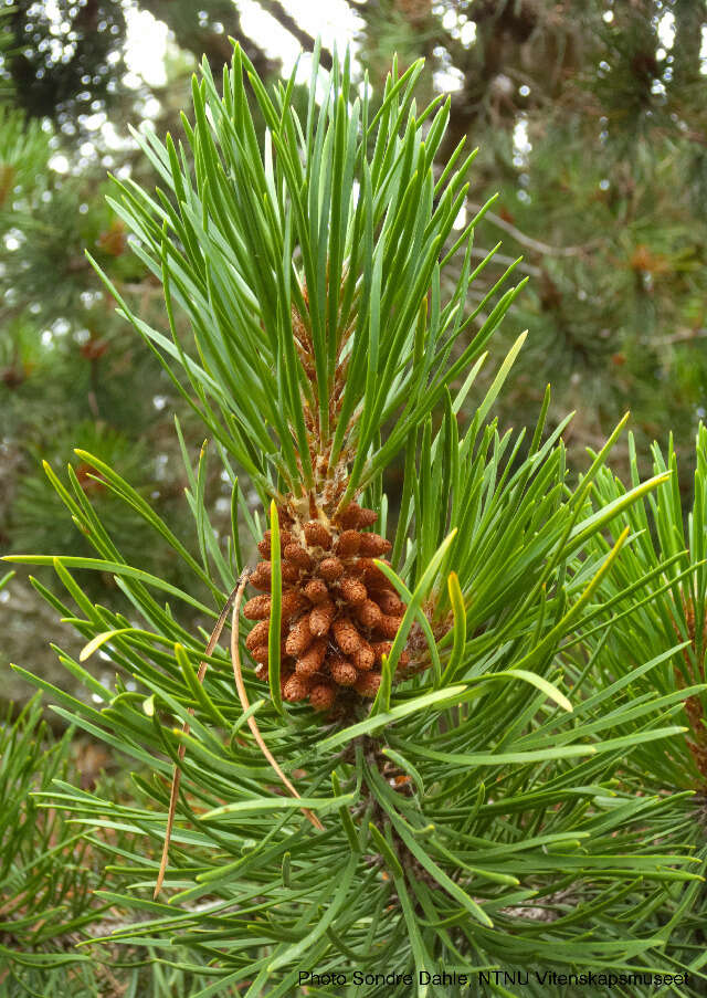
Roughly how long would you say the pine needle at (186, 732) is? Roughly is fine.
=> 62 millimetres
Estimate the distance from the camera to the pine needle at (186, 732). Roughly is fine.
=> 235 millimetres
